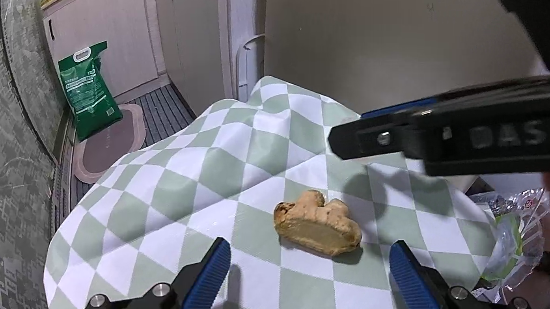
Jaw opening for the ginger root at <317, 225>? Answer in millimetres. roughly 27 mm
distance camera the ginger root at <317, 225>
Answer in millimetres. It's 124 mm away.
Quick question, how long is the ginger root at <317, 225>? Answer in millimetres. 50 mm.
